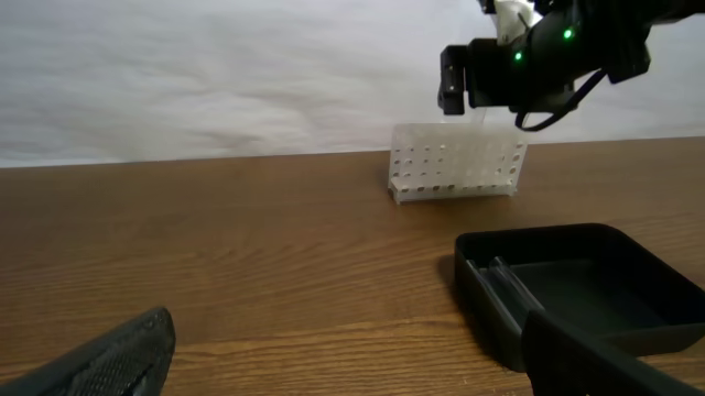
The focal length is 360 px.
Taken left-right from the claw, the white perforated plastic rack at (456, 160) is located 13.6 centimeters right.
The forward offset of the white perforated plastic rack from the gripper's fingertips along the gripper's axis is 37.7 centimeters.
